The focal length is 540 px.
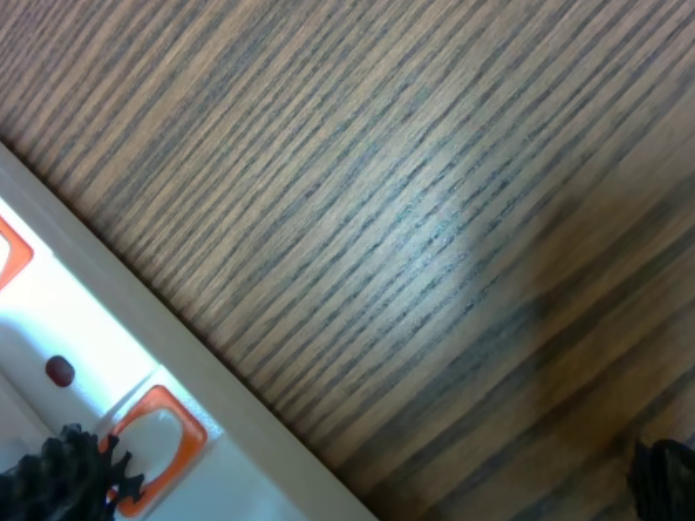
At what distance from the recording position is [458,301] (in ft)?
0.361

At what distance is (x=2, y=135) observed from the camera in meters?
0.149

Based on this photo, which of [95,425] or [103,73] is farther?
[103,73]

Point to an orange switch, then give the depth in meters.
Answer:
(156, 445), 0.108 meters

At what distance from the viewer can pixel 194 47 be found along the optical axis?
0.425 ft

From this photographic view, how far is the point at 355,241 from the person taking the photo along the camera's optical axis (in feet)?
0.385

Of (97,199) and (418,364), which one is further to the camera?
(97,199)

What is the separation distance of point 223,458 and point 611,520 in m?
0.077

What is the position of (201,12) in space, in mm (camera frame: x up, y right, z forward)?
(58, -34, 129)

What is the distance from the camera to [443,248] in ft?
0.364

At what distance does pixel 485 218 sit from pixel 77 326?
0.286 ft

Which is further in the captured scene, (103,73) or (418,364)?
(103,73)

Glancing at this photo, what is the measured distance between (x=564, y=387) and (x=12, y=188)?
131 mm

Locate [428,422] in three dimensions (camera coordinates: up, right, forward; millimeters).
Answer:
(-34, 17, 112)

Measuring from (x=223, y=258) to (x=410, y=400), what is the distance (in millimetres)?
54

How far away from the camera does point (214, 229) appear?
0.128 metres

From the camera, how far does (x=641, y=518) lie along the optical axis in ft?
0.302

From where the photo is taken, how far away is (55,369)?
0.113 m
